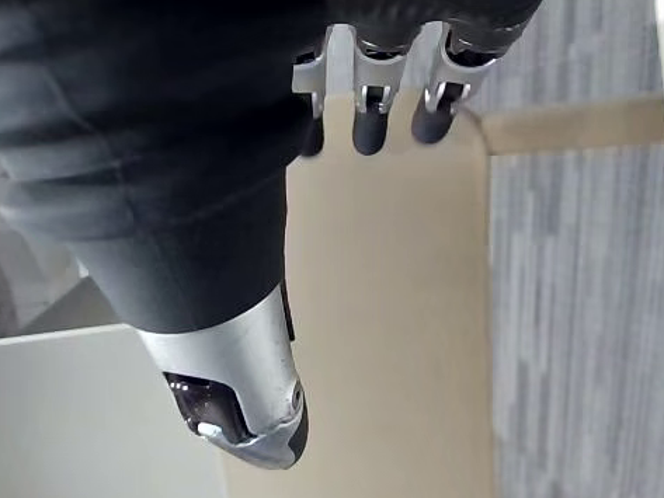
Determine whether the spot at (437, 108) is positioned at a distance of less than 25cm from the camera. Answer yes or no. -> Yes
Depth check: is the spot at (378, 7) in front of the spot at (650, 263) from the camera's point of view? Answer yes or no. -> Yes
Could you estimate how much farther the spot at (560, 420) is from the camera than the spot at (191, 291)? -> Approx. 97cm
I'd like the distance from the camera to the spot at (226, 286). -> Approx. 7cm
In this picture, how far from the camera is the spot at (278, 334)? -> Approx. 9cm
